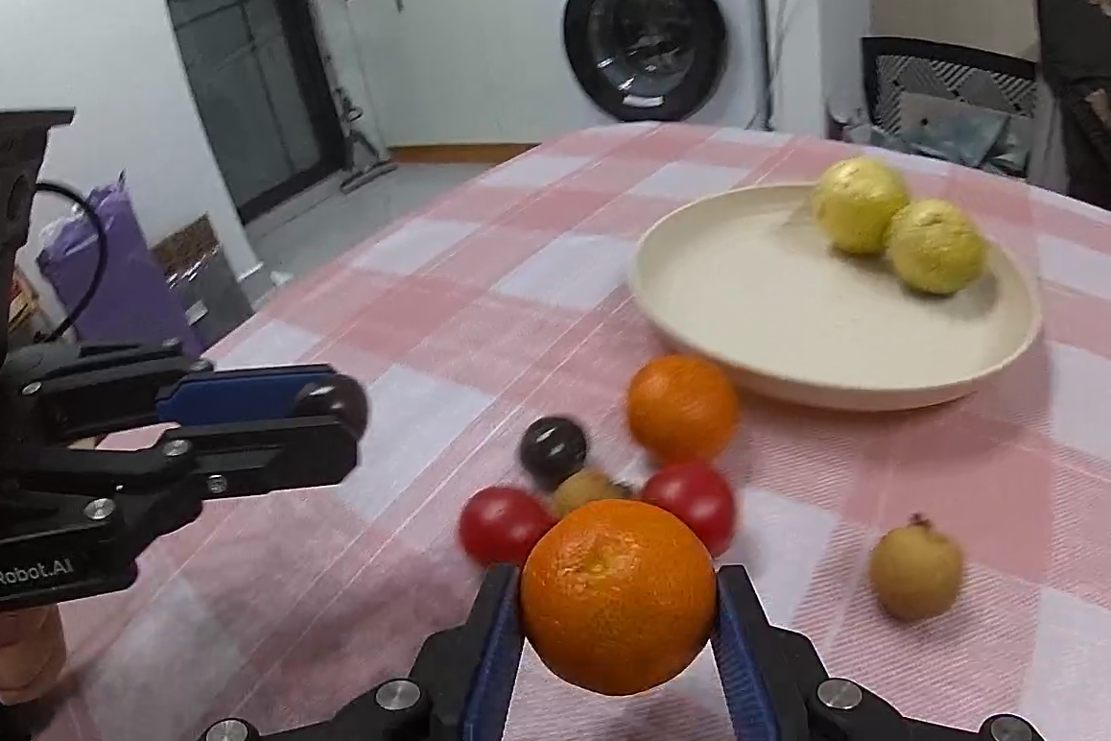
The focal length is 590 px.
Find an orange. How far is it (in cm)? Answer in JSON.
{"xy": [617, 592], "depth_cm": 10.3}
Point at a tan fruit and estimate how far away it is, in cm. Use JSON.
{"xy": [915, 562], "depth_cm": 14.1}
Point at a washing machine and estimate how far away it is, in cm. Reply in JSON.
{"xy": [638, 30], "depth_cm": 140.8}
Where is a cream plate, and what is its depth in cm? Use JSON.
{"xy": [734, 276], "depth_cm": 29.4}
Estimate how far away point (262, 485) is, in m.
0.13
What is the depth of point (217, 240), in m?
1.30
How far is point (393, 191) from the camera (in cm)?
206.5
